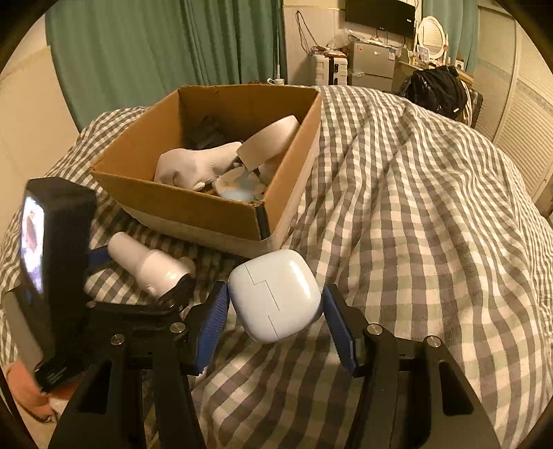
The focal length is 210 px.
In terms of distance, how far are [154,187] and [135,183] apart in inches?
0.98

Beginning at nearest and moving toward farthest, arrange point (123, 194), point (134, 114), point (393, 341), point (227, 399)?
point (393, 341) → point (227, 399) → point (123, 194) → point (134, 114)

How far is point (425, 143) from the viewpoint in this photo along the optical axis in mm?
231

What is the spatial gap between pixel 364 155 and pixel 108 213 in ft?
1.15

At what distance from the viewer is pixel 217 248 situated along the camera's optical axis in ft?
0.64

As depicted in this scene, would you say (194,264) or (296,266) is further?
(194,264)

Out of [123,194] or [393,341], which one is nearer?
[393,341]

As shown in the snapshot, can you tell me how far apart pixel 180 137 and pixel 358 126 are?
0.938 ft

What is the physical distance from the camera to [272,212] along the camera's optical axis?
142mm

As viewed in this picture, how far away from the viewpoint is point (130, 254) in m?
0.16

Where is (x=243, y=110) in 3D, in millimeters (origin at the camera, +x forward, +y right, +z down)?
(260, -46, -169)

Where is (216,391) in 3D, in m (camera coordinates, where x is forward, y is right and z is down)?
(0.111, -0.040, 0.109)

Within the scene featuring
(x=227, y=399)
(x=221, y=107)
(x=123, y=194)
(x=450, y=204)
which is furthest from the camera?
(x=221, y=107)

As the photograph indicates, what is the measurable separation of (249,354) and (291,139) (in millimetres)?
200

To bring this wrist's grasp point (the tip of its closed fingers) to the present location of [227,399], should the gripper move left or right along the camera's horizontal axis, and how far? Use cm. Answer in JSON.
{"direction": "left", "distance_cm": 3.3}

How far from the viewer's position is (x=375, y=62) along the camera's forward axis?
1.22m

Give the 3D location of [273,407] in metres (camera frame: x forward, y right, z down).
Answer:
(0.091, -0.001, 0.100)

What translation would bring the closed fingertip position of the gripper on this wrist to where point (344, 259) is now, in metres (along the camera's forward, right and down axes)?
(0.037, 0.055, -0.014)

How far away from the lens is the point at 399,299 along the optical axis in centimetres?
10.1

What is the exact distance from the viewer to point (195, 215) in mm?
150

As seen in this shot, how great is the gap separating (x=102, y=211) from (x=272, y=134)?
0.790 ft

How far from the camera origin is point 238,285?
11.2cm

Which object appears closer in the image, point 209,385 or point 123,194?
point 209,385

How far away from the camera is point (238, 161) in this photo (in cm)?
26.5

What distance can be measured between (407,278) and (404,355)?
0.06 meters

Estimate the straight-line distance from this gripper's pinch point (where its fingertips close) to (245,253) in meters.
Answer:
0.07

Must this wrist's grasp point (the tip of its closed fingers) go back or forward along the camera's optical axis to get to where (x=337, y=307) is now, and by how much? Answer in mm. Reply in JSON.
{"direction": "back", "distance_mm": 38}
